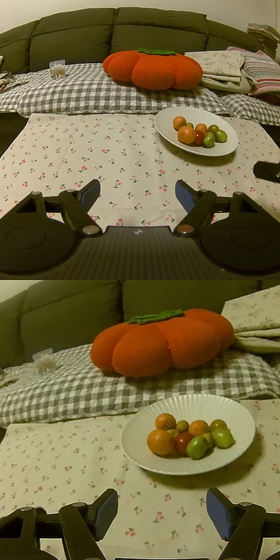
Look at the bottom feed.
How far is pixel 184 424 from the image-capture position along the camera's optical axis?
1.329 ft

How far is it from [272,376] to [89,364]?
1.673 ft

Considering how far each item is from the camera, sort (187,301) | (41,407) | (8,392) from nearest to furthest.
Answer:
1. (41,407)
2. (8,392)
3. (187,301)

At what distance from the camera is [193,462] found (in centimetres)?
33.6

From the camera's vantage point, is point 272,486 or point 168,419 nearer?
point 272,486

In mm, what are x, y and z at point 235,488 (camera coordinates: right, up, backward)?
(127, -92, -294)

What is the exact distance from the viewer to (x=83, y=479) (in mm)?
381

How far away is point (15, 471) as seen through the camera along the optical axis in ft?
1.485

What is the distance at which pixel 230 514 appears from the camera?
8.8 centimetres

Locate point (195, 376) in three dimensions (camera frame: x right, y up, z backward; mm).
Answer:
(119, 97, -512)

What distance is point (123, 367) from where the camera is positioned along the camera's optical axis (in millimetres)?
506

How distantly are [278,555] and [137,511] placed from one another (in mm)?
273

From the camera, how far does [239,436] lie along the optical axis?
0.342 metres

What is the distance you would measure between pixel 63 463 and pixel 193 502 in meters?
0.261

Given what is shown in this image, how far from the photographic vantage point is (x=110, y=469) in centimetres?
38.9

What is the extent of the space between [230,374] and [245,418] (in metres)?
0.162

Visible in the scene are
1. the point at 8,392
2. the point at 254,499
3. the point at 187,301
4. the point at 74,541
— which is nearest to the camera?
the point at 74,541

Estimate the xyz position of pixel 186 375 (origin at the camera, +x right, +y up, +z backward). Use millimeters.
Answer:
(102, 99, -521)

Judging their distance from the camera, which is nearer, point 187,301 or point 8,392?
point 8,392

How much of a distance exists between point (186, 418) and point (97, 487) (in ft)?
0.664

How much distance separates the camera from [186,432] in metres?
0.372

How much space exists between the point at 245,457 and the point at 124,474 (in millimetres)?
191

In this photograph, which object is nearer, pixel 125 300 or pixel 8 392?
pixel 8 392
